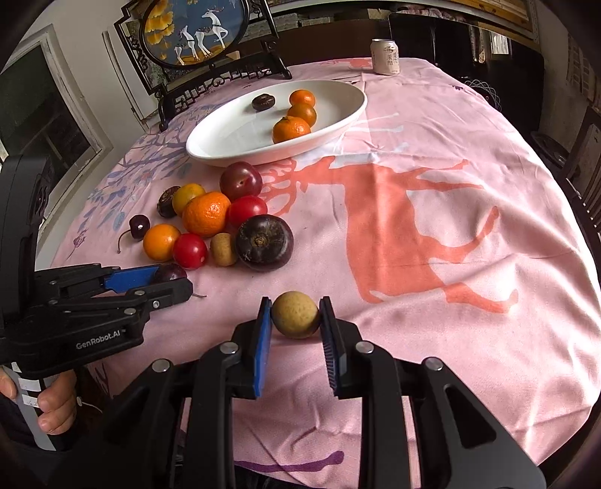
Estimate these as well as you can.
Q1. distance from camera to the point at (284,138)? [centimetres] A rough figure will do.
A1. 21

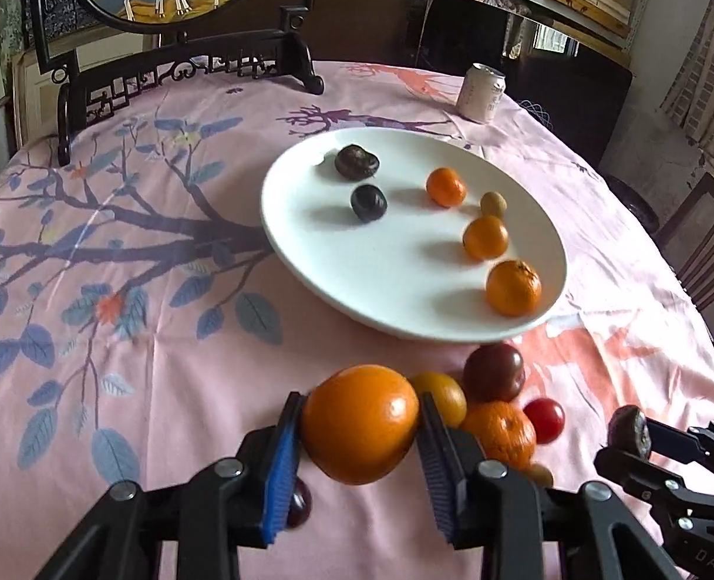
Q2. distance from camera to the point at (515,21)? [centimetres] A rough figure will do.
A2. 190

